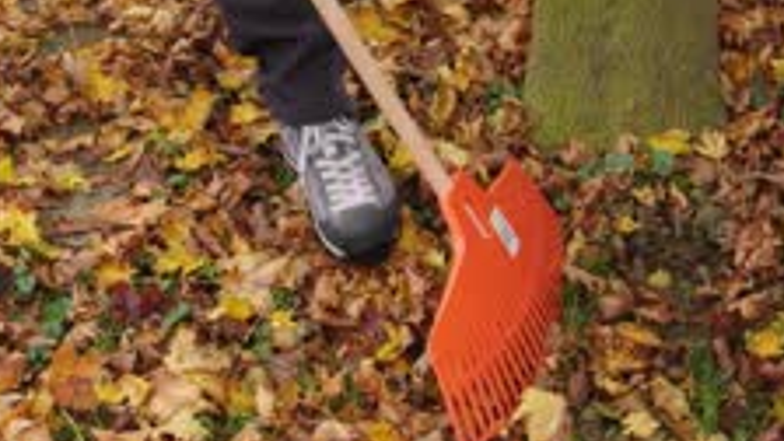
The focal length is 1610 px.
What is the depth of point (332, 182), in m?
2.791
